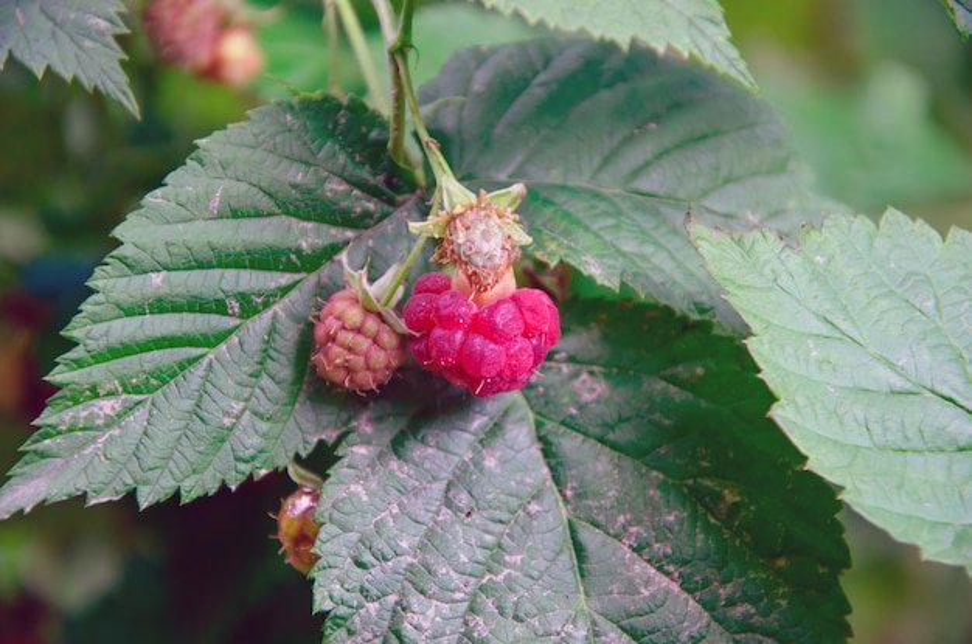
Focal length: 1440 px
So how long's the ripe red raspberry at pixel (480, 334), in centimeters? 1.8 cm.
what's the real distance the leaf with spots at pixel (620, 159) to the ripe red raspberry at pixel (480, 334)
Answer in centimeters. 4.3 cm.
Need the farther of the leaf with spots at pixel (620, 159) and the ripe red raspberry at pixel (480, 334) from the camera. The leaf with spots.
